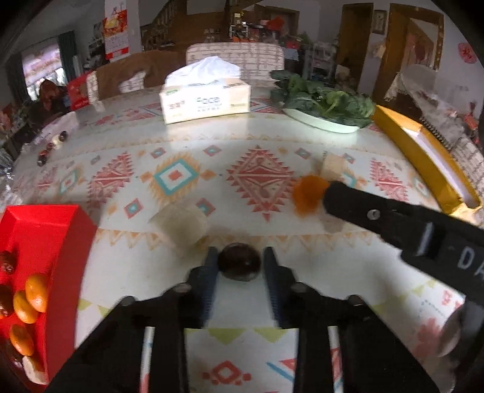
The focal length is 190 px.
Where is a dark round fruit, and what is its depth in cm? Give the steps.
Pixel: (239, 261)
Opposite edges: (235, 280), (243, 243)
Size in the image = √((243 - 235)² + (280 - 243)²) = 38 px
Real size ≈ 2.4 cm
Depth = focal length × real size / size in the image = 190 × 2.4 / 38 = 12.0 cm
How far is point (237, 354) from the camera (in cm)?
9.1
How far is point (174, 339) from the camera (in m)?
0.047
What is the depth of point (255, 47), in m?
0.572
